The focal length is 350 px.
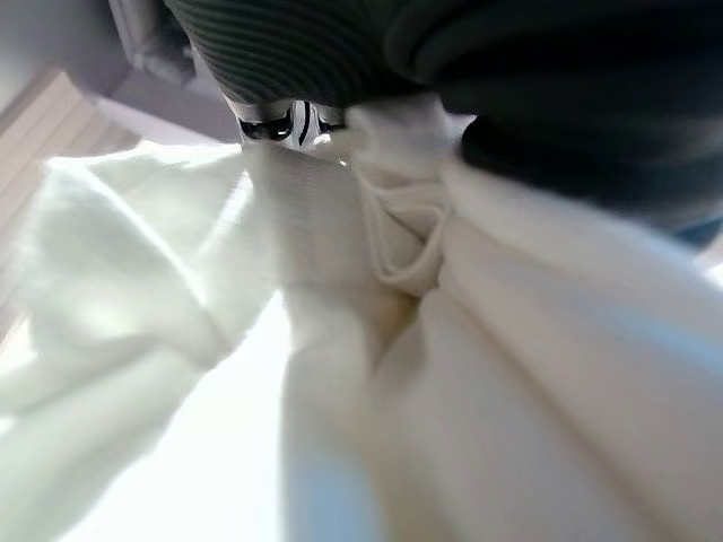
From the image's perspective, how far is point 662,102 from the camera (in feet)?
0.130

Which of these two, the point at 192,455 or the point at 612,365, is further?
the point at 192,455

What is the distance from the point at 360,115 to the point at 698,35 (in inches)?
2.05

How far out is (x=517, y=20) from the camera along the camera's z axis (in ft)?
0.130

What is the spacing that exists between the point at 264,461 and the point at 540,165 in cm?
6.8

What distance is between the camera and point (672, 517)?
0.042m

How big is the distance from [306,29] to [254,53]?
1.2 cm

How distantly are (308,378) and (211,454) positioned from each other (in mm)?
25

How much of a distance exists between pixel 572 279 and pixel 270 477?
5.9cm

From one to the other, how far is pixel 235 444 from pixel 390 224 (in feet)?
0.184

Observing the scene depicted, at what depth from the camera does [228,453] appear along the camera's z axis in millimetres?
69

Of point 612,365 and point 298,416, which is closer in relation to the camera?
point 612,365

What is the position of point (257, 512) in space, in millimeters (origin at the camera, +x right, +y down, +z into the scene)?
(-18, 38, 59)

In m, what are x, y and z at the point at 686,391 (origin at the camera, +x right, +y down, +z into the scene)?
(0.036, 0.012, 0.040)

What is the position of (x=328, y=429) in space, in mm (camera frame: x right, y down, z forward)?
(-7, 27, 66)

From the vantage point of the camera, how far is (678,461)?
4.0 cm

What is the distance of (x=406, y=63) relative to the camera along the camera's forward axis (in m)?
0.053

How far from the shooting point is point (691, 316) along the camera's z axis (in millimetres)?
43

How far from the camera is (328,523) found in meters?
0.056

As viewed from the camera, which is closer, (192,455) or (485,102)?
(485,102)

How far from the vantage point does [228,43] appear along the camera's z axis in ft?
0.205
